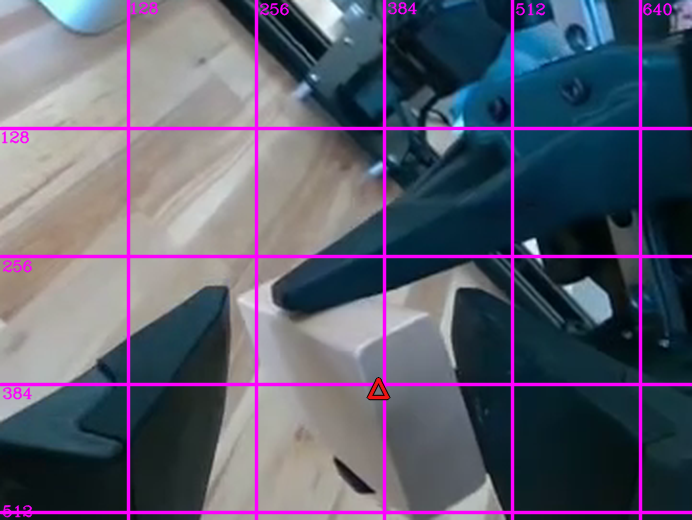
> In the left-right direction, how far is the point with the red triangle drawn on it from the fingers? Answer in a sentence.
The lateral shift required before the jaws line up with the point with the red triangle drawn on it is 0.2 centimetres right.
